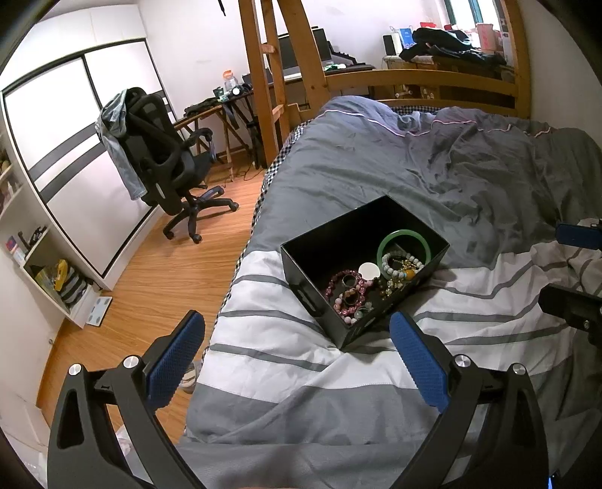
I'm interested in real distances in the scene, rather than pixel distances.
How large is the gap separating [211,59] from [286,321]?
2510mm

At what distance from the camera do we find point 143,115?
885mm

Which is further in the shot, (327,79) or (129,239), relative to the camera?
(129,239)

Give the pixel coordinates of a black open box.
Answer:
(309, 271)

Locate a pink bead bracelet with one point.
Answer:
(346, 295)

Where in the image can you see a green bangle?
(403,238)

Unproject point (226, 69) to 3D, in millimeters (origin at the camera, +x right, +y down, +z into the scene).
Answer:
(-701, -1748, 1663)

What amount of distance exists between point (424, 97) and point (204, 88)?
2038 mm

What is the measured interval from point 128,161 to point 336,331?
1.335 metres

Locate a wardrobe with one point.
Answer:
[68, 143]

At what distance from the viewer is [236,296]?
0.932 feet

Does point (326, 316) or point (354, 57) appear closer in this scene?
point (326, 316)

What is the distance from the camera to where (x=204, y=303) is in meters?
1.072

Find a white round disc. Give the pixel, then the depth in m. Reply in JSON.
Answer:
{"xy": [369, 270], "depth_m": 0.298}

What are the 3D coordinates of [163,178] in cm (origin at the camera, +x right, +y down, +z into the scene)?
(-78.3, -41.6, 113.5)

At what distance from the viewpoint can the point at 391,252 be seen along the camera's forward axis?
311 mm

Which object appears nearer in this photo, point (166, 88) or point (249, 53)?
point (249, 53)

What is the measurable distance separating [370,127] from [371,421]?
0.624m

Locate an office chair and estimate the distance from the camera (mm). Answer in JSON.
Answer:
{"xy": [166, 169], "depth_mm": 1116}

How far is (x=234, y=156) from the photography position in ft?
7.332

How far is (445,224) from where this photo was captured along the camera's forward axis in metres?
0.329

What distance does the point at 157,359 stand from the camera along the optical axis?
68 mm

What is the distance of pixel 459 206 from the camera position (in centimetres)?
32.7
